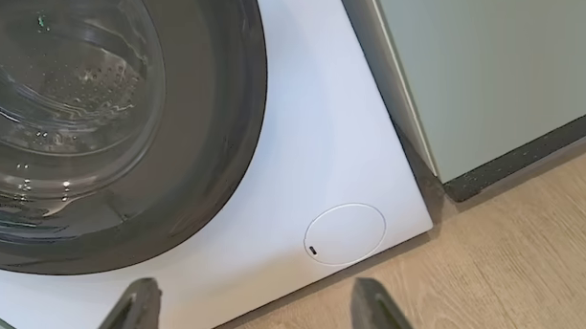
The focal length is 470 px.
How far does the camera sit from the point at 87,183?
0.54 metres

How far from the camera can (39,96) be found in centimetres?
49.0

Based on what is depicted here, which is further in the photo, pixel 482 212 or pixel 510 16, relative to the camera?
pixel 482 212

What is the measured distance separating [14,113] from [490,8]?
20.50 inches

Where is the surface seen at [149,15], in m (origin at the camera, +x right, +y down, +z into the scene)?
(-0.131, -0.135, 0.435)

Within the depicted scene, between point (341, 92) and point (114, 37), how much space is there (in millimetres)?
243

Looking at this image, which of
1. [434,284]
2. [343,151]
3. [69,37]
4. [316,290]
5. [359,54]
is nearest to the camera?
[69,37]

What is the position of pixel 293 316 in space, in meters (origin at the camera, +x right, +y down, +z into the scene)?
(0.000, 0.232, 0.706)

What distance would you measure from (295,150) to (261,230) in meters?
0.13

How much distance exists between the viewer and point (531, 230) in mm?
642

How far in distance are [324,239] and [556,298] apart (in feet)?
0.93

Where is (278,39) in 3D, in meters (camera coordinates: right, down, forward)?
(-0.017, -0.123, 0.486)

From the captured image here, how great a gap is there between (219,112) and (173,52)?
72 mm

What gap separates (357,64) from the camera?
0.52 metres

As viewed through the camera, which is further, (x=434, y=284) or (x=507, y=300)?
(x=434, y=284)

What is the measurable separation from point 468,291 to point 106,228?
46.2 cm

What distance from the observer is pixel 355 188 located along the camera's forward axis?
2.005 ft

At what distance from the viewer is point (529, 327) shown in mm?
546

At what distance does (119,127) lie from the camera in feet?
1.71

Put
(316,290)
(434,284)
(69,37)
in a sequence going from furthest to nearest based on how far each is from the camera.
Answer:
1. (316,290)
2. (434,284)
3. (69,37)

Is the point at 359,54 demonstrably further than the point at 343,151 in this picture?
No

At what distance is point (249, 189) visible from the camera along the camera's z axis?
57.8 centimetres

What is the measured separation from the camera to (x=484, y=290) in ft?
1.99
